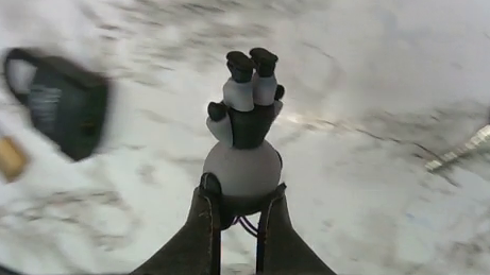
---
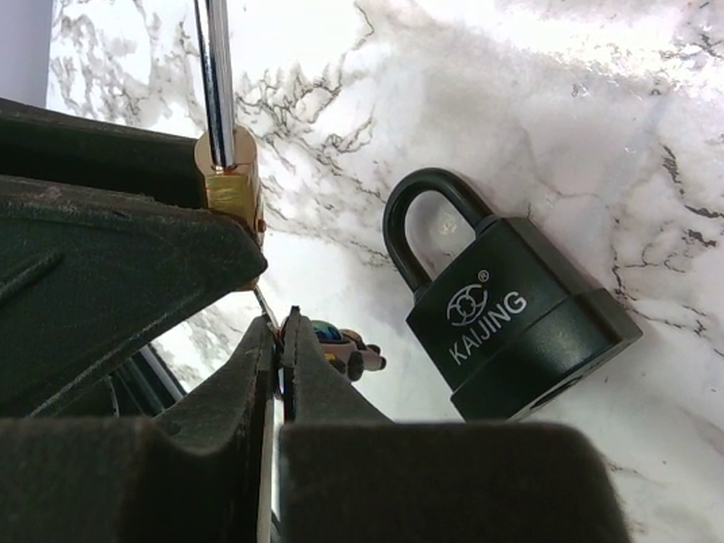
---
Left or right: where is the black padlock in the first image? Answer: Left
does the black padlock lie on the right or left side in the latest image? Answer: Right
